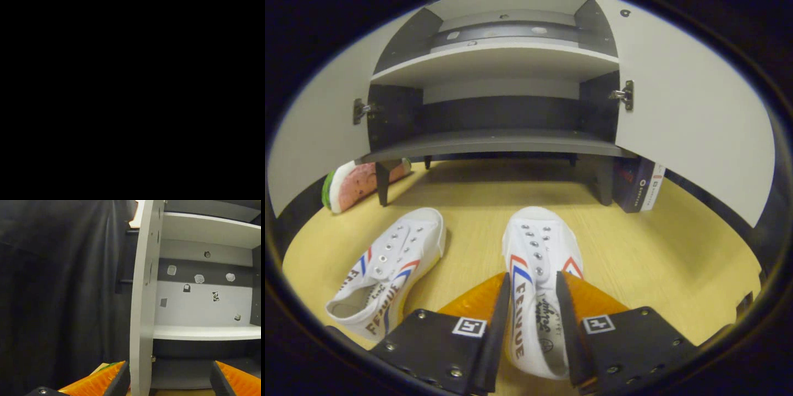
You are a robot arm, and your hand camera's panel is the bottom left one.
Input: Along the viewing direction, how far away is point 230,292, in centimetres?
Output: Depth: 63.5 cm.
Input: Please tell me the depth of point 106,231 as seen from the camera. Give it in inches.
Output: It's roughly 37.2 in from the lens.
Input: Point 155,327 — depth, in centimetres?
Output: 58.0 cm from the camera.
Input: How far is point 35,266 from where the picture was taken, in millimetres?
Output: Estimated at 537 mm.
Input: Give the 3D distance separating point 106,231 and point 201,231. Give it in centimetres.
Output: Around 60.8 cm.
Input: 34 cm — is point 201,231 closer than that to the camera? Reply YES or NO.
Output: NO.
